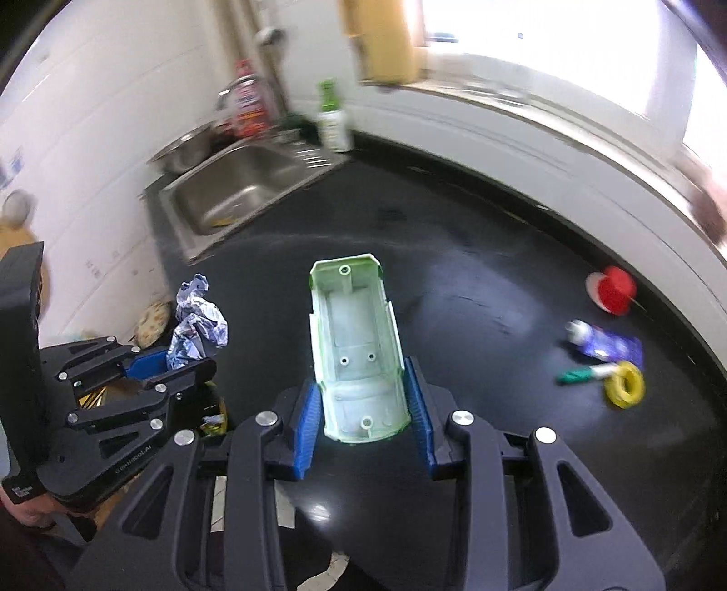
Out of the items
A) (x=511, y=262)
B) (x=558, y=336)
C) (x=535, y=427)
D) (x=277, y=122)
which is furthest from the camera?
(x=277, y=122)

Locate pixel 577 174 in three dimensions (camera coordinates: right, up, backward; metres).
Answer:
(0.307, 0.178, -0.287)

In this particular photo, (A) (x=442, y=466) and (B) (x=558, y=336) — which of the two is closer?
(A) (x=442, y=466)

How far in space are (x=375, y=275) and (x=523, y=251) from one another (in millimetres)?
341

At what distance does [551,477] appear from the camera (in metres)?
0.047

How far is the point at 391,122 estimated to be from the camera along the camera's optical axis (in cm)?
48.8

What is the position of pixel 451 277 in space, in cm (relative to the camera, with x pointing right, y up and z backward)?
(11.4, 2.6, -35.8)

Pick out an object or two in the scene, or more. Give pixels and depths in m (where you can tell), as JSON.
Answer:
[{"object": "red-labelled can", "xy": [248, 105], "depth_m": 0.677}, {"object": "green-capped bottle", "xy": [332, 118], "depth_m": 0.528}, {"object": "green plastic shell", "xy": [357, 346], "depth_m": 0.118}, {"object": "green-and-white marker", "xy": [586, 374], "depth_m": 0.243}, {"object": "steel sink", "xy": [236, 196], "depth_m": 0.840}, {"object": "yellow tape ring", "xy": [627, 390]}]

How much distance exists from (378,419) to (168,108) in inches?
45.19

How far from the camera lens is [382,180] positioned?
0.506m

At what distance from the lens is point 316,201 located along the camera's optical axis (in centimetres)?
48.9

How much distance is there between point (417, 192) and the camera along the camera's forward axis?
1.549 feet

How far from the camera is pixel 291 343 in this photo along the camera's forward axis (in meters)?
0.329

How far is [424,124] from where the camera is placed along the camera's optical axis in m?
0.439

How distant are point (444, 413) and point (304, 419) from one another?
4.4 cm

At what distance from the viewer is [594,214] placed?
0.302m

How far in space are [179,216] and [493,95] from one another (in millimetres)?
698

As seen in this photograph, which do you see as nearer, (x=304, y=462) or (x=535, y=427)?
(x=304, y=462)
